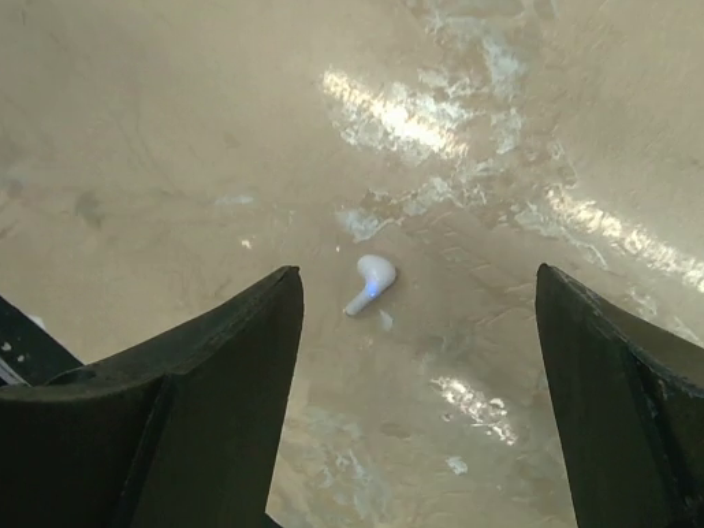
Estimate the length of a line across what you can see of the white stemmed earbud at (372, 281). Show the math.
Actual span ≈ 2.3 cm
Opposite edges: (366, 306), (380, 256)
Span in pixels = √((380 - 366)² + (306 - 256)²) = 52 px
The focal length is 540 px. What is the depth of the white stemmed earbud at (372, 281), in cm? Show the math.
Depth = focal length × actual span / span in pixels = 540 × 2.3 / 52 = 23.9 cm
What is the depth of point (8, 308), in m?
0.302
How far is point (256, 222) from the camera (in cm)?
27.2
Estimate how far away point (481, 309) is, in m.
0.239
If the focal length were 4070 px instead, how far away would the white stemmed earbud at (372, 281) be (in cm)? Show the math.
Depth = focal length × actual span / span in pixels = 4070 × 2.3 / 52 = 180.0 cm
